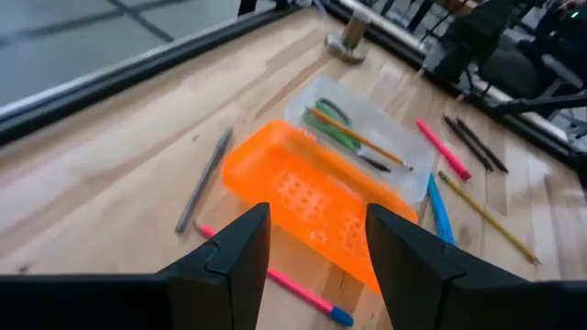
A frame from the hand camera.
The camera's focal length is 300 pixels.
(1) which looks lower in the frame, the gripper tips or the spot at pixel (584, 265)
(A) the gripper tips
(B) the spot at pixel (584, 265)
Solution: (B)
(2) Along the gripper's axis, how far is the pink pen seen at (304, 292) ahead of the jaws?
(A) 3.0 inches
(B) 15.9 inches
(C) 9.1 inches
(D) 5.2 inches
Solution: (D)
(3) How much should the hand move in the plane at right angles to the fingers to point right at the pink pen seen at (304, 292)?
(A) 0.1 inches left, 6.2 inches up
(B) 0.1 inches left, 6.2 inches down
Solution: (B)
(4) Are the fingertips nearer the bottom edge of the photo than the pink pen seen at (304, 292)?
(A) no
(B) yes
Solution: (A)
